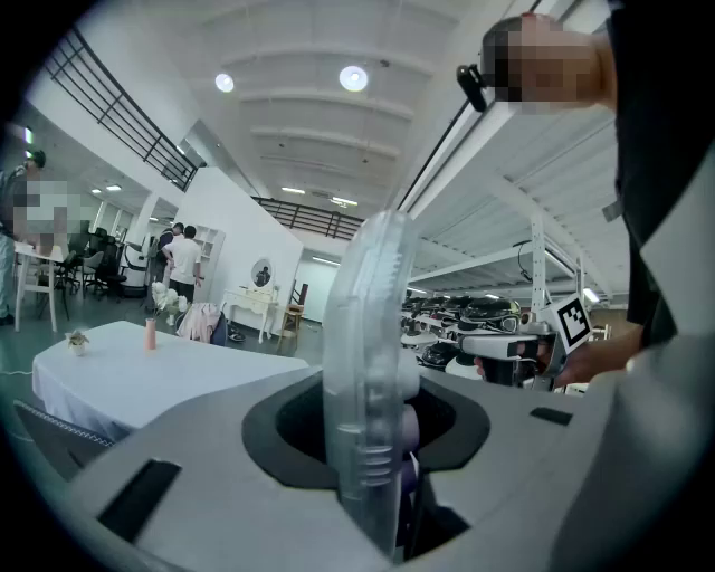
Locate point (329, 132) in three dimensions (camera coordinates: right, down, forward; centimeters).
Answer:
(-98.3, -479.9, 418.1)

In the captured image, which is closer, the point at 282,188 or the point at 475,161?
the point at 475,161

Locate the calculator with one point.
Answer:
[365,358]

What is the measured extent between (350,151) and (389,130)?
64.08 inches

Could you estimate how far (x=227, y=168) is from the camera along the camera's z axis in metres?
4.596

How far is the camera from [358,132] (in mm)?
4029

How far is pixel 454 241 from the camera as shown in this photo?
2874 millimetres

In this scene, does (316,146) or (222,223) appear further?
(316,146)

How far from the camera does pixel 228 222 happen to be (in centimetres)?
312.0

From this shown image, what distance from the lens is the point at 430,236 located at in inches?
115.34

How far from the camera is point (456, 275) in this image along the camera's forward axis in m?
1.256

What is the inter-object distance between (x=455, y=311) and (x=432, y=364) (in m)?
0.456

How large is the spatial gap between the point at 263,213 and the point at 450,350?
4.100 meters

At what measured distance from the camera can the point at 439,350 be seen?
1231 millimetres

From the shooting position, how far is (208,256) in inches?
112.00

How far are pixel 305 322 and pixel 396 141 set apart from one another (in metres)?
6.360

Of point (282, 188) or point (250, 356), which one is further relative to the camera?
point (282, 188)

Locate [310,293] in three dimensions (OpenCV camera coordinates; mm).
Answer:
(-1749, 298, 5720)
